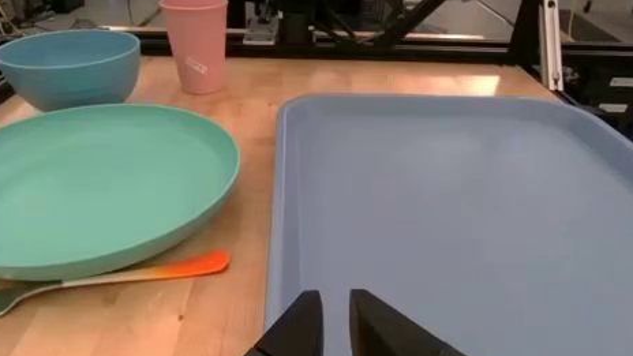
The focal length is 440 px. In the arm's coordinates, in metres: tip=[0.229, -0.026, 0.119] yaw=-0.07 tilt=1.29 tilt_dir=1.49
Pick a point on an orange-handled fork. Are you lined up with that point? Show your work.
Orange-handled fork: pixel (0, 300)
Where the gripper would land if lowered vertically: below the image
Error right in the image ≈ -0.198 m
Error up in the image ≈ 0.127 m
Image right, in the arm's axes = (cos(yaw), sin(yaw)) = (cos(-0.07), sin(-0.07)) = (0.998, -0.070)
Image up, in the arm's axes = (-sin(yaw), cos(yaw)) = (0.070, 0.998)
Move = error right × image right + error up × image up = -0.198 × (0.998, -0.070) + 0.127 × (0.070, 0.998) = (-0.189, 0.141) m
Target = tip + move = (0.229, -0.026) + (-0.189, 0.141) = (0.040, 0.115) m
Length of the move = √((-0.189)² + 0.141²) = 0.236 m
Lined up (within 0.02 m)? 0.236 ≥ 0.02, so no
